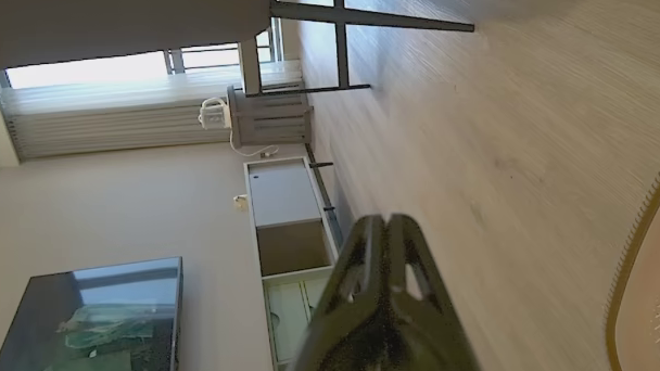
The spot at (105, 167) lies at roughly three hundred fifty-four centimetres from the camera.
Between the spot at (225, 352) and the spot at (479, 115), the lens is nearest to the spot at (479, 115).
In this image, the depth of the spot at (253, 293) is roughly two hundred sixty-one centimetres.
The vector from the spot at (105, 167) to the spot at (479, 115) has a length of two hundred ninety-nine centimetres.
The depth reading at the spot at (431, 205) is one hundred forty-nine centimetres.
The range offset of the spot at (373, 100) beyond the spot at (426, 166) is fifty centimetres.
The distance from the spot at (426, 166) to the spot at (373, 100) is fifty-eight centimetres.
